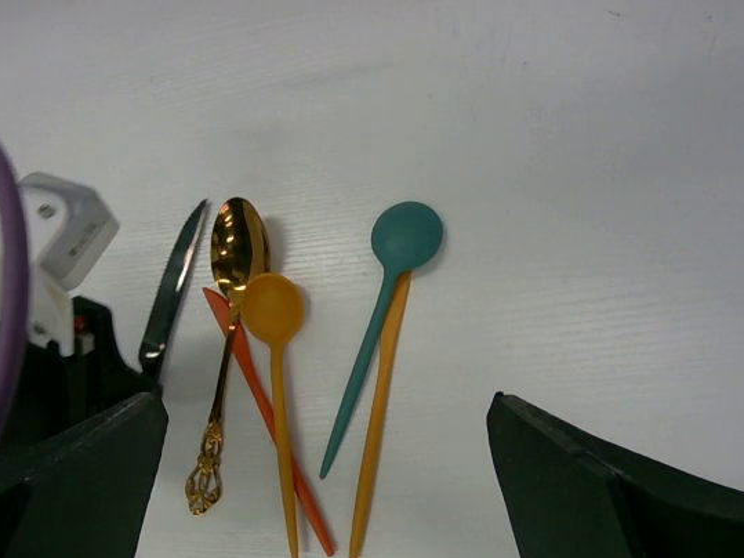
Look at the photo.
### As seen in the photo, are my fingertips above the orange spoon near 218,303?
No.

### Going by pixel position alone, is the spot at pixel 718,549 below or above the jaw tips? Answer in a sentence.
In the frame, the spot at pixel 718,549 is below the jaw tips.

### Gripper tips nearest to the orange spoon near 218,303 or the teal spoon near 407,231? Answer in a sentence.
The teal spoon is closer.

